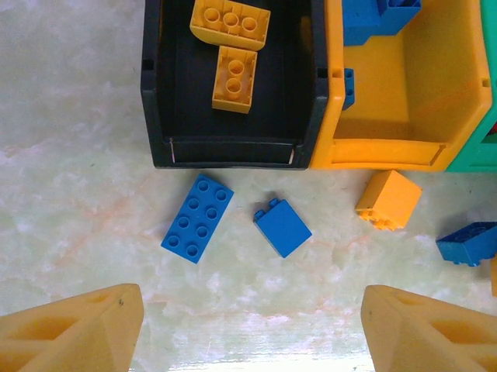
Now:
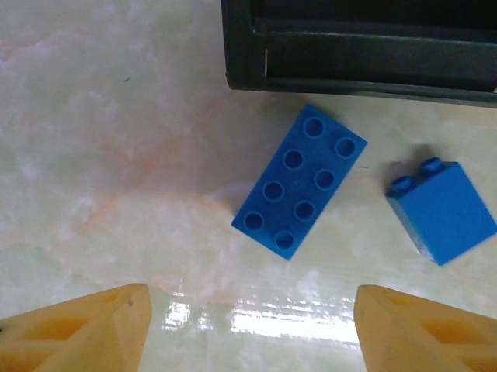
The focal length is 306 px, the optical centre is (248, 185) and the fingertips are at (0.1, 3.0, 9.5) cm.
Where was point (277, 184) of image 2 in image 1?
[185, 218]
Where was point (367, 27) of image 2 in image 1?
[224, 138]
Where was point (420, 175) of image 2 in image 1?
[268, 208]
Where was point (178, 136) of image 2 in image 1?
[126, 197]
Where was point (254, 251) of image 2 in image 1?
[177, 264]
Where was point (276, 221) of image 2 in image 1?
[186, 239]
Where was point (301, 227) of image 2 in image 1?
[201, 242]
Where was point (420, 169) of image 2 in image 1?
[268, 205]
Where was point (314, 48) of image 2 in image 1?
[197, 148]
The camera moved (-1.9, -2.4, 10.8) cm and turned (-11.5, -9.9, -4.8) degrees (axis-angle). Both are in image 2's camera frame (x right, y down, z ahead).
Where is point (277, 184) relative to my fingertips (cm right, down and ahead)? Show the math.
Same point in image 1: (185, 218)
Lens distortion: small
Corrected for the turn = (185, 218) rotated by (11.5, 9.9, 4.8) degrees = (239, 153)
Disparity in x = 239 - 277 = -38 px
Pixels from centre = 239 - 248 = -9 px
Depth = (focal length * move right - pixels from centre * move ahead) / disparity = (306 * (-1.9) - (-9) * 10.8) / (-38) = (-581.4 - (-97.2)) / (-38) = -484.2 / (-38) = 12.7 cm
Right of the camera = (x - centre x) * depth / focal length = (277 - 248) * 12.7 / 306 = 1.2 cm
Down from the camera = (y - centre y) * depth / focal length = (184 - 185) * 12.7 / 306 = 0.0 cm
Offset = (right, down, depth) - fingertips = (1.2, 0.0, 12.7) - (0.1, 3.0, 9.5) = (1.1, -3.0, 3.2) cm
Between the fingers? no
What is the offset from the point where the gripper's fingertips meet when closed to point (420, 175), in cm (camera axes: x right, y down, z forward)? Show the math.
Same point in image 1: (268, 208)
Lens distortion: small
Corrected for the turn = (268, 208) rotated by (11.5, 9.9, 4.8) degrees = (323, 150)
Disparity in x = 323 - 420 = -97 px
Pixels from centre = 323 - 248 = 75 px
Depth = (focal length * move right - pixels from centre * move ahead) / disparity = (306 * (-1.9) - 75 * 10.8) / (-97) = (-581.4 - 810) / (-97) = -1391.4 / (-97) = 14.3 cm
Right of the camera = (x - centre x) * depth / focal length = (420 - 248) * 14.3 / 306 = 8.0 cm
Down from the camera = (y - centre y) * depth / focal length = (175 - 185) * 14.3 / 306 = -0.5 cm
Offset = (right, down, depth) - fingertips = (8.0, -0.5, 14.3) - (0.1, 3.0, 9.5) = (7.9, -3.5, 4.8) cm
Between the fingers? no
